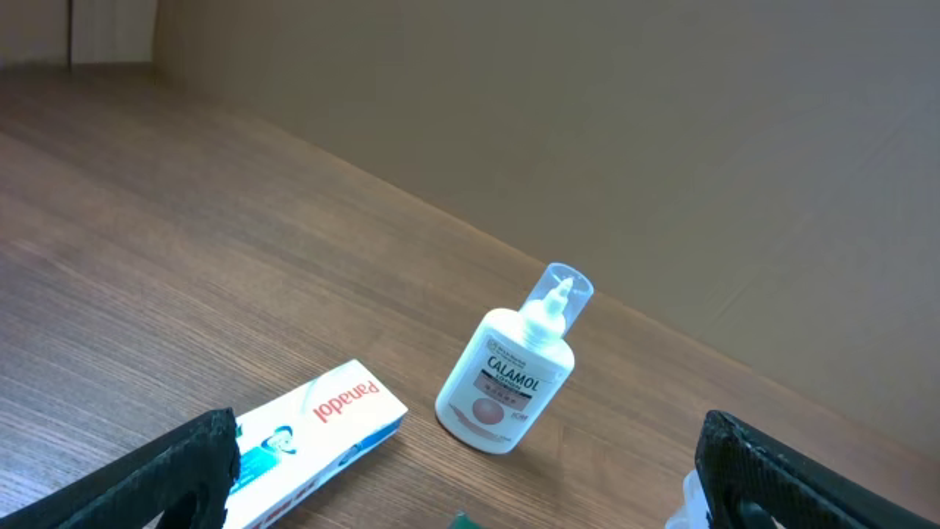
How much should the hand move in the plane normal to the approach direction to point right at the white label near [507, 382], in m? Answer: Shift 0.022 metres right and 0.120 metres down.
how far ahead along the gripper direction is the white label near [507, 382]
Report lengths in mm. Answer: Around 159 millimetres to go.
